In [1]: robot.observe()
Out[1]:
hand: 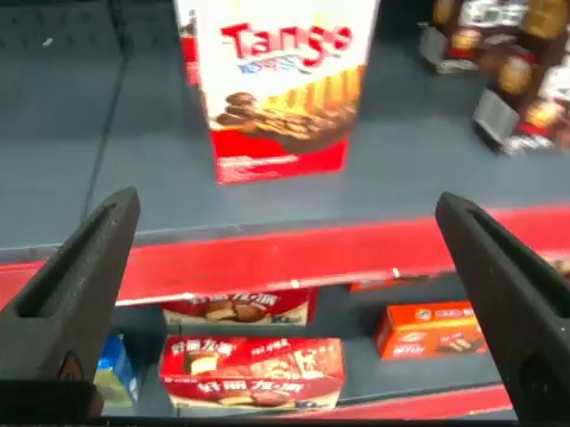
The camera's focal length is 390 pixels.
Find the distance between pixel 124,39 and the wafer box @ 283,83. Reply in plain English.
In the real scene, pixel 124,39 and the wafer box @ 283,83 are separated by 27.7 centimeters, point to point.

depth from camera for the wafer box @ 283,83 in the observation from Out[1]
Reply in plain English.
The wafer box @ 283,83 in the observation from Out[1] appears at a camera distance of 25.0 centimeters.

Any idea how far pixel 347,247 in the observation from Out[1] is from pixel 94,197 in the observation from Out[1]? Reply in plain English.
The actual distance between pixel 347,247 in the observation from Out[1] and pixel 94,197 in the observation from Out[1] is close to 18.8 centimeters.

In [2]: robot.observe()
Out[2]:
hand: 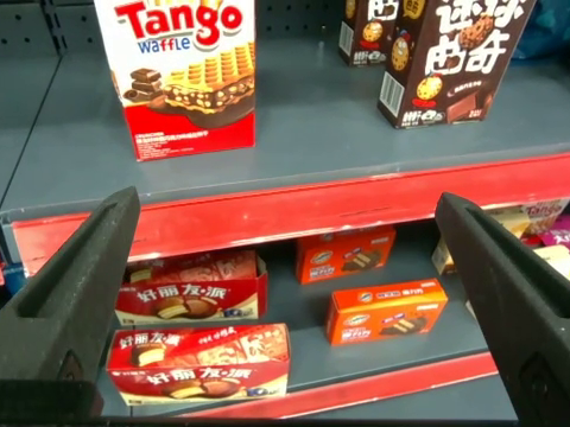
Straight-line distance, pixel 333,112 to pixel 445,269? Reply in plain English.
The vector from pixel 333,112 to pixel 445,269 has a length of 47.9 centimeters.

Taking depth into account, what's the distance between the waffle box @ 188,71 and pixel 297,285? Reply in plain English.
The distance separating the waffle box @ 188,71 and pixel 297,285 is roughly 48.0 centimeters.

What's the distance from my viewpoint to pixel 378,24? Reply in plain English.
Pixel 378,24 has a depth from the camera of 42.3 centimeters.

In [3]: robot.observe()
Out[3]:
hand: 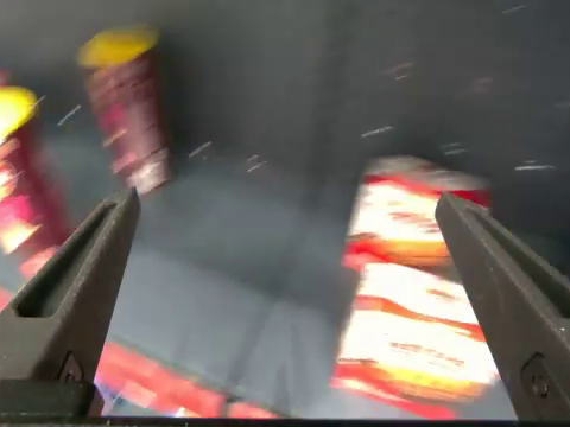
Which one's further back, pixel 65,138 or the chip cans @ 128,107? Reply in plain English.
From the camera's viewpoint, the farther of pixel 65,138 and the chip cans @ 128,107 is pixel 65,138.

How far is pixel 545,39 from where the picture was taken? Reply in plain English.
The range from the camera to pixel 545,39 is 36.8 centimeters.

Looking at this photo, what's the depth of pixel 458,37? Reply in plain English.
The distance from the camera to pixel 458,37 is 38.7 centimeters.

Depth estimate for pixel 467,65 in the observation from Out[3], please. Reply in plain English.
Pixel 467,65 in the observation from Out[3] appears at a camera distance of 40.1 centimeters.

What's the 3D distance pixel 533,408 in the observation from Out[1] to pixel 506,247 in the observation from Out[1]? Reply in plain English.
The 3D distance between pixel 533,408 in the observation from Out[1] and pixel 506,247 in the observation from Out[1] comes to 3.7 centimeters.

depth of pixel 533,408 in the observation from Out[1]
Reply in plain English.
The scene depth at pixel 533,408 in the observation from Out[1] is 8.1 centimeters.

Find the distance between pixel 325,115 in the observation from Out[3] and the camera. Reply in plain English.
The distance from the camera to pixel 325,115 in the observation from Out[3] is 47.9 centimeters.

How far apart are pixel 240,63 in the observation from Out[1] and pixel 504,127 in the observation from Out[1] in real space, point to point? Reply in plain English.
Going straight from pixel 240,63 in the observation from Out[1] to pixel 504,127 in the observation from Out[1] covers 20.9 centimeters.

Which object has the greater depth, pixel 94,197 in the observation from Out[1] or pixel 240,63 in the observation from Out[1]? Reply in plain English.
Seen from the camera, of pixel 94,197 in the observation from Out[1] and pixel 240,63 in the observation from Out[1] the further one is pixel 94,197 in the observation from Out[1].

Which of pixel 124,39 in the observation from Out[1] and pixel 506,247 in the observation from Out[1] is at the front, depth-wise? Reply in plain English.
Out of pixel 124,39 in the observation from Out[1] and pixel 506,247 in the observation from Out[1], closest to the camera is pixel 506,247 in the observation from Out[1].

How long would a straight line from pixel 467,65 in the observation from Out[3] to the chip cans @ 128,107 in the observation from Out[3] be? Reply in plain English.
From pixel 467,65 in the observation from Out[3] to the chip cans @ 128,107 in the observation from Out[3] it is 40.0 centimeters.

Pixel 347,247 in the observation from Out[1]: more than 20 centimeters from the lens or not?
yes

